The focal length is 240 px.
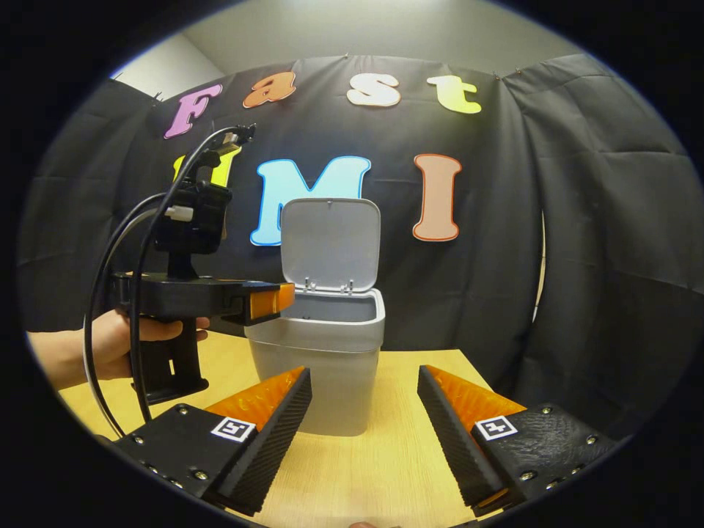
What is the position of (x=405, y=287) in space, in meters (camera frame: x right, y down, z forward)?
(0.165, 0.083, 0.699)

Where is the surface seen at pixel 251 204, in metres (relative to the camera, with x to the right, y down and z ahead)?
(-0.307, -0.208, 0.647)

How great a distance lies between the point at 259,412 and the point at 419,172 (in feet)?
2.325

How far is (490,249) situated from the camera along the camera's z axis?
65.3 centimetres

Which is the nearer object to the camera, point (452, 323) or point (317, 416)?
point (317, 416)

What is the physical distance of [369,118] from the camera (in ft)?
2.006

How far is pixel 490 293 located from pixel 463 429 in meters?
0.729

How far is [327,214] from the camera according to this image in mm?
431

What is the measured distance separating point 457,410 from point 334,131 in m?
0.774

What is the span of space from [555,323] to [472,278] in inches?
13.42

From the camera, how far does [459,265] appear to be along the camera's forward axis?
0.689m

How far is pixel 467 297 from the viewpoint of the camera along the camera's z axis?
701 mm

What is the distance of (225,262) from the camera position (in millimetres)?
675

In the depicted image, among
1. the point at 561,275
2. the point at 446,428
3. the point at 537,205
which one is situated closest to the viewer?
the point at 446,428

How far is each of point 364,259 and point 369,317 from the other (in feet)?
0.451

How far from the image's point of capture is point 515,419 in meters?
0.055

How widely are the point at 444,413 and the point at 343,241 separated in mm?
389

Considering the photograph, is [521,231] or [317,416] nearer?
[317,416]

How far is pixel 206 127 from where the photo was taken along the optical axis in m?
0.611

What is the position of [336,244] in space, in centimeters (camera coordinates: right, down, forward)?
(-3.1, -4.3, 44.9)

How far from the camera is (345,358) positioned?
0.280 meters

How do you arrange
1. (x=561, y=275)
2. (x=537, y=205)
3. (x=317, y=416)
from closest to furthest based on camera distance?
(x=317, y=416) → (x=561, y=275) → (x=537, y=205)

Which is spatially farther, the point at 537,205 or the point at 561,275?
the point at 537,205
